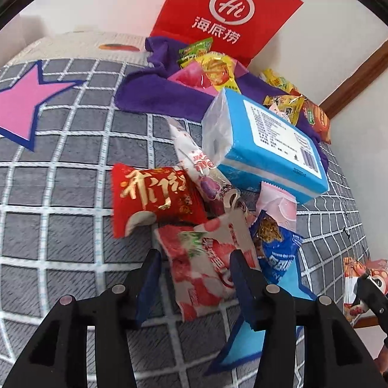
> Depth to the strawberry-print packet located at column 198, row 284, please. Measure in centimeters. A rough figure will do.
11 cm
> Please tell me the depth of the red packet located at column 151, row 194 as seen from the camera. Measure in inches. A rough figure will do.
5 in
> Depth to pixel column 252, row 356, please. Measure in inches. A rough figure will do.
4 in
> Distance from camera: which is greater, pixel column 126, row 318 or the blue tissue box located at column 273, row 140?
The blue tissue box located at column 273, row 140
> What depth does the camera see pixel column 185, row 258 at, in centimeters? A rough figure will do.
11 cm
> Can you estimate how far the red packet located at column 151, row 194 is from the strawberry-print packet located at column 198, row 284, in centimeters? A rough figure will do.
7 cm
